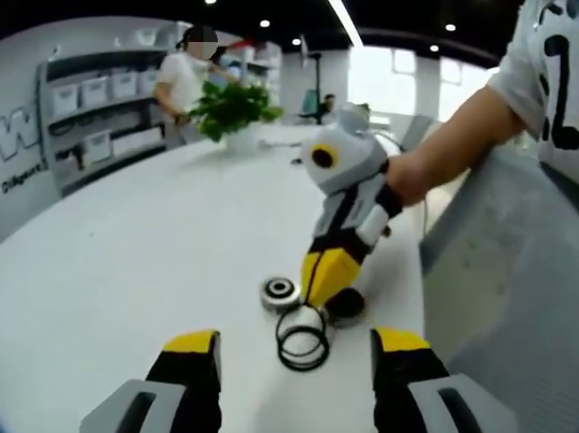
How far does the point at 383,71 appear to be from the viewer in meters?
3.669

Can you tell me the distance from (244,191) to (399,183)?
0.369m

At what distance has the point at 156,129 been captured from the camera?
222.3 cm

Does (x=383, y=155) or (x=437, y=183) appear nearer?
(x=383, y=155)

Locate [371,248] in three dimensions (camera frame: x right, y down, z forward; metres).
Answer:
(0.070, 0.027, 0.185)

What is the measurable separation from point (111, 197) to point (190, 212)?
0.376 meters

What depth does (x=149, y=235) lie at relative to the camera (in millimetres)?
356

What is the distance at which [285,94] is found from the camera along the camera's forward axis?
423.0cm

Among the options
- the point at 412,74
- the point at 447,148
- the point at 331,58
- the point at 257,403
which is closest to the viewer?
the point at 257,403

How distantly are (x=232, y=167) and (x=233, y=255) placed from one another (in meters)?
0.472

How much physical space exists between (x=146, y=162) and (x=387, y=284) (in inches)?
45.96

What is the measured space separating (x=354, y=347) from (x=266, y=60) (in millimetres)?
4467

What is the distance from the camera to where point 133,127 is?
2162 millimetres

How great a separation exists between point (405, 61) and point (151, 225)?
5138 millimetres

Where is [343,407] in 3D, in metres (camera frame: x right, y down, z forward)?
(0.041, 0.145, 0.126)

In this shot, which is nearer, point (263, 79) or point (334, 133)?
point (334, 133)

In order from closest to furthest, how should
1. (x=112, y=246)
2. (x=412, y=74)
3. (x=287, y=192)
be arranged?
1. (x=112, y=246)
2. (x=287, y=192)
3. (x=412, y=74)

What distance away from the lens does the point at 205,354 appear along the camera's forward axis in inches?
3.10

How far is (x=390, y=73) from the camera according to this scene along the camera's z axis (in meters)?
3.634

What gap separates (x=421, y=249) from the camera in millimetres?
317

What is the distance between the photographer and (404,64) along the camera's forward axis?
3468mm

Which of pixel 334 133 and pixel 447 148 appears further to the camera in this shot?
pixel 447 148

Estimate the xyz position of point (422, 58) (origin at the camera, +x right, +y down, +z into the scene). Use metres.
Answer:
(2.693, -3.298, 3.295)
